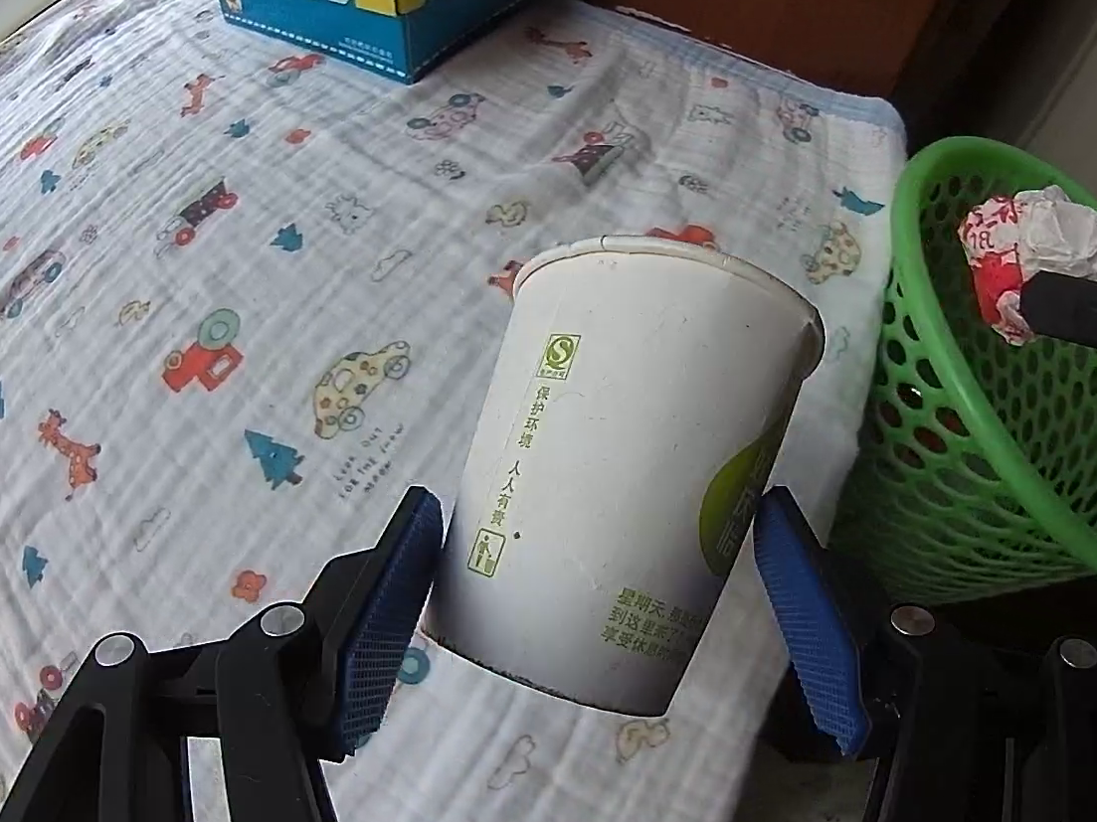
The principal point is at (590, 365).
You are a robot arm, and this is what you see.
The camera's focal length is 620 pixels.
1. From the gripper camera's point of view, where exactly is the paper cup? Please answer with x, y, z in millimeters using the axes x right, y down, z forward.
(9, 4, 104)
